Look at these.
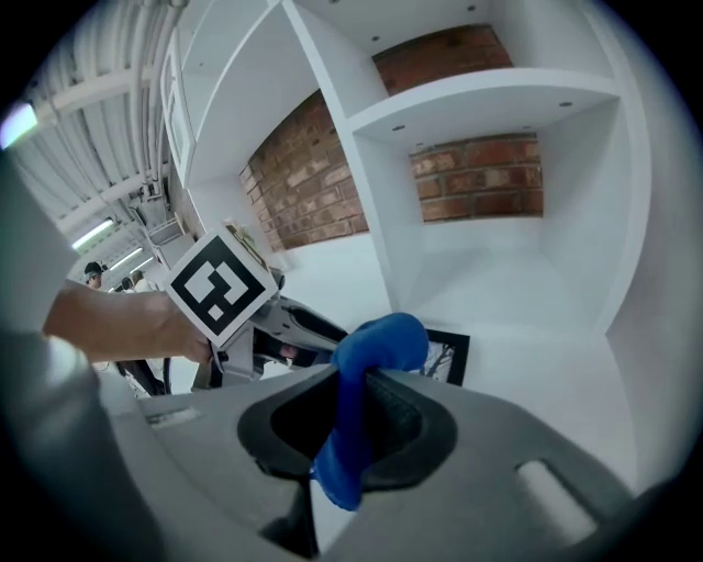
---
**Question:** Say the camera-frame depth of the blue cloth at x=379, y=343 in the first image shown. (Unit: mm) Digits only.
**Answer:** 107

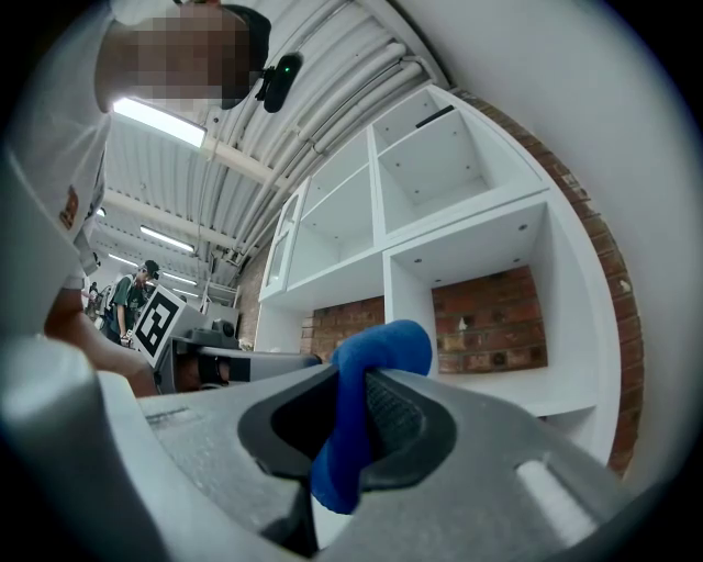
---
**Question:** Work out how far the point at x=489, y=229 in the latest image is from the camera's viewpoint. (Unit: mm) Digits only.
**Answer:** 200

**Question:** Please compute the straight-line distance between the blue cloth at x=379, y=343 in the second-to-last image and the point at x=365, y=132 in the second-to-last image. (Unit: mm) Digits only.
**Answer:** 196

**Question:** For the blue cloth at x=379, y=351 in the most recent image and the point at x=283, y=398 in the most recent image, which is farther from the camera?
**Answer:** blue cloth at x=379, y=351 in the most recent image

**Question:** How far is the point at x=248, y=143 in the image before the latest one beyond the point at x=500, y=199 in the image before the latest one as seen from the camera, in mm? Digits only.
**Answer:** 124

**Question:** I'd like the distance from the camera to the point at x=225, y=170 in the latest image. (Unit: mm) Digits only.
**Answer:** 1576

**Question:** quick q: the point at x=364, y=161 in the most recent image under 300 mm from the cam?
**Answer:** Nope

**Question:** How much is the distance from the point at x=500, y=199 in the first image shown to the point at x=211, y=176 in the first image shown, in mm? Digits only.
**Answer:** 969

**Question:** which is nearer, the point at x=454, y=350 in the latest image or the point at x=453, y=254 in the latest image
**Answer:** point at x=453, y=254 in the latest image

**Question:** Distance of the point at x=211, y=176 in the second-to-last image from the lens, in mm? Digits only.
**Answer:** 484

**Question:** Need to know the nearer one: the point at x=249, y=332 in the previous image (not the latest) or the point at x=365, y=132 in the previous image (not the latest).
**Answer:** point at x=249, y=332 in the previous image (not the latest)

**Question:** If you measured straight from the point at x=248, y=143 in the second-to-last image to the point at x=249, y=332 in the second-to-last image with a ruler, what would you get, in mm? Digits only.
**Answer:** 658

